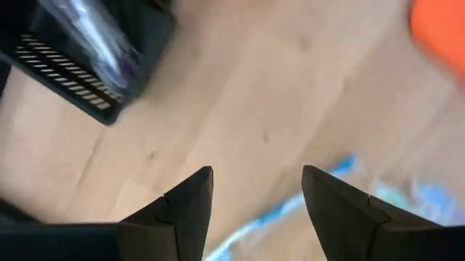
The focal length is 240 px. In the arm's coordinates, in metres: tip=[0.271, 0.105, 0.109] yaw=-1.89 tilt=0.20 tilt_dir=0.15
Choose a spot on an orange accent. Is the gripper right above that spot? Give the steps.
Orange accent: pixel (438, 14)
Going straight down, the gripper lands at: (257, 133)
Error right in the image ≈ 0.140 m
Error up in the image ≈ 0.097 m
Image right, in the arm's axes = (cos(yaw), sin(yaw)) = (cos(-1.89), sin(-1.89)) = (-0.314, -0.949)
Image up, in the arm's axes = (-sin(yaw), cos(yaw)) = (0.949, -0.314)
Move = error right * image right + error up * image up = 0.140 * (-0.314, -0.949) + 0.097 * (0.949, -0.314) = (0.048, -0.163) m
Goal = tip + move = (0.271, 0.105) + (0.048, -0.163) = (0.319, -0.058) m
Length of the move = sqrt(0.048^2 + (-0.163)^2) = 0.170 m
Lined up (within 0.02 m)? 0.170 >= 0.02, so no
